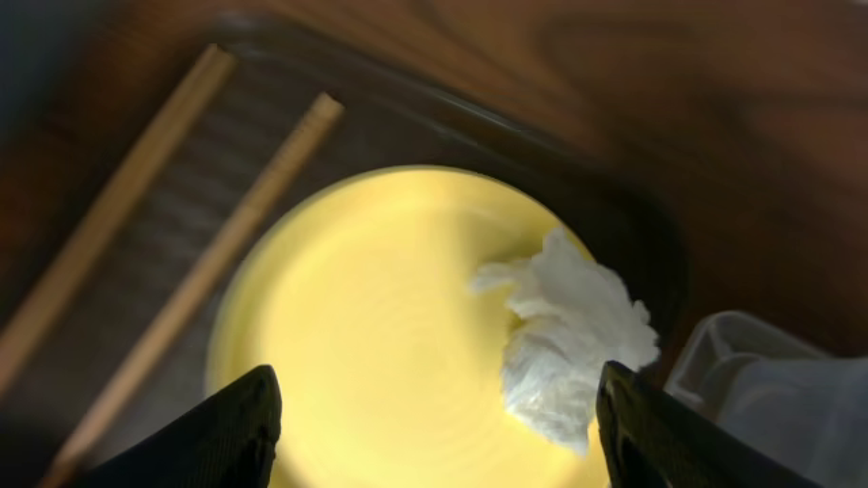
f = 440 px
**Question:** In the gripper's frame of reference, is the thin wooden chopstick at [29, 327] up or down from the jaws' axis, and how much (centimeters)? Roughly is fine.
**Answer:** You'd move 7 centimeters down.

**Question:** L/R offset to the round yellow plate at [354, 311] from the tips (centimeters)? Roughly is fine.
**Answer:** 4 centimeters left.

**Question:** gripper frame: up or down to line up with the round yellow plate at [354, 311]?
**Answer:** It's down.

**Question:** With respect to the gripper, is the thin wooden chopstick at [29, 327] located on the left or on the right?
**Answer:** Pretty sure it's left.

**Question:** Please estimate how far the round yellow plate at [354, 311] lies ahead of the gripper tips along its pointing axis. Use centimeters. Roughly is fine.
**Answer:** Something like 13 centimeters.

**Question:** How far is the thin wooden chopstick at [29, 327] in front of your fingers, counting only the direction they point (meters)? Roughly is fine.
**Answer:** Estimated 0.13 meters.

